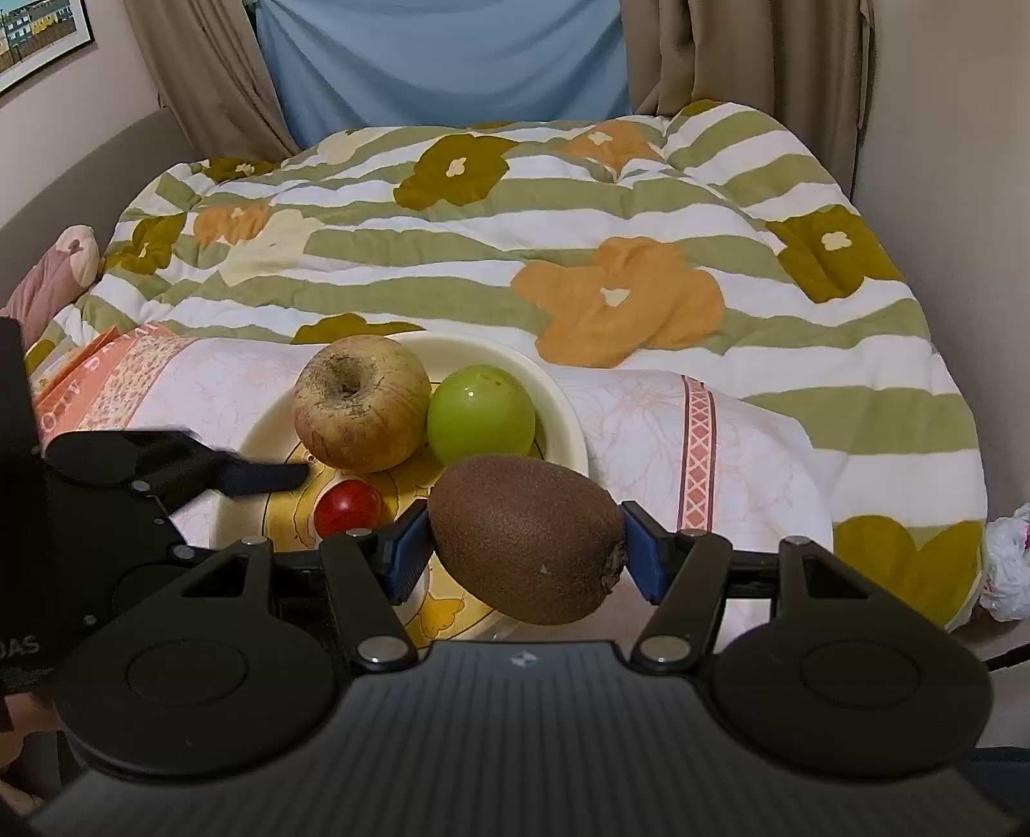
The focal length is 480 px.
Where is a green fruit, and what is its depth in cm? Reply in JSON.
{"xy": [481, 411], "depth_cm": 21.5}
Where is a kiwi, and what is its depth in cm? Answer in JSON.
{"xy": [531, 536], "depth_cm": 11.3}
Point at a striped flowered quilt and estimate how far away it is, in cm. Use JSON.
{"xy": [695, 245], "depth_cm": 61.5}
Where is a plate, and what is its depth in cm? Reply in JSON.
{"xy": [438, 611], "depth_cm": 19.9}
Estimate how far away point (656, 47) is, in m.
0.862
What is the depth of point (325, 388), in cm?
21.8
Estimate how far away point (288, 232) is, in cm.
87.0
